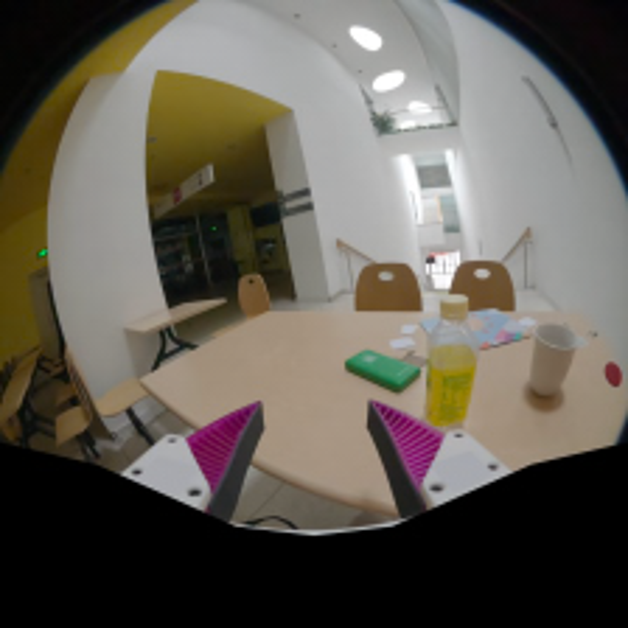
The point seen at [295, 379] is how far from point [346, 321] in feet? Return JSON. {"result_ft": 1.1}
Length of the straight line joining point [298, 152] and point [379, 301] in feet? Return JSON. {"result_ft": 9.9}
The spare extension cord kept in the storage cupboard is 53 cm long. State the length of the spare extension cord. 53 cm
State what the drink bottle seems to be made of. It seems to be made of clear plastic.
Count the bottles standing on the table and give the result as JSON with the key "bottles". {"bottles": 1}
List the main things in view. A table holds a bottle of yellow drink, a green box-like object, a white cup and some papers, with chairs and a staircase behind it.
